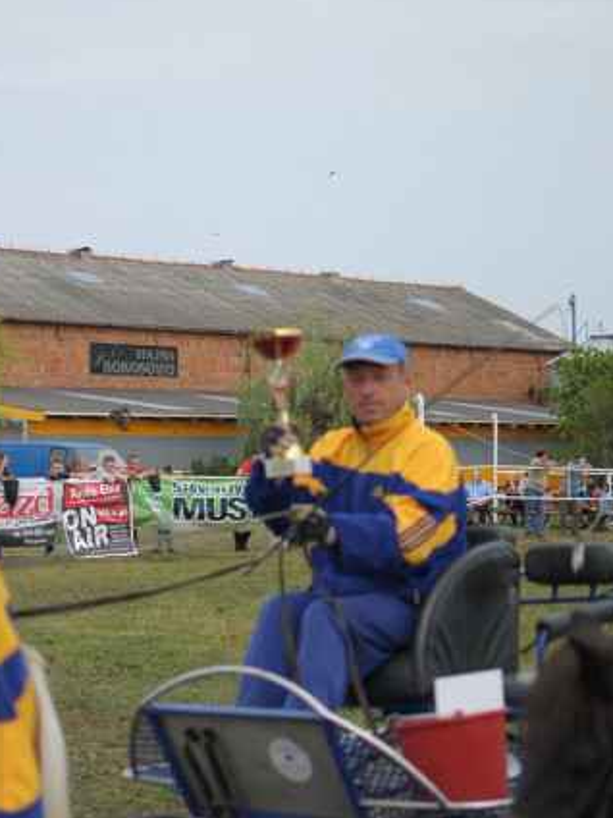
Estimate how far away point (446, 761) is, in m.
4.305
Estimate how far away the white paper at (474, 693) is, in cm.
428.1
